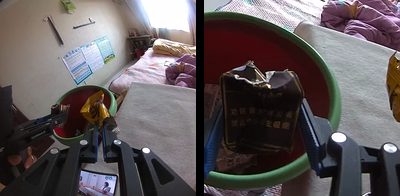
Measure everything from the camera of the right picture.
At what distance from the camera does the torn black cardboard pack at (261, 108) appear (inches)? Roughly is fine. Somewhere near 4 inches.
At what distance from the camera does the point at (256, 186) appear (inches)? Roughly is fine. Somewhere near 6 inches.
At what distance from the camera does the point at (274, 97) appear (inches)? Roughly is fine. Somewhere near 4 inches.
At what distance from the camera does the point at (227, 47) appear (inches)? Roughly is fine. Somewhere near 11 inches.
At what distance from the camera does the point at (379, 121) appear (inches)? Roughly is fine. Somewhere near 11 inches.
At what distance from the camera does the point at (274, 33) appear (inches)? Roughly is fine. Somewhere near 10 inches.
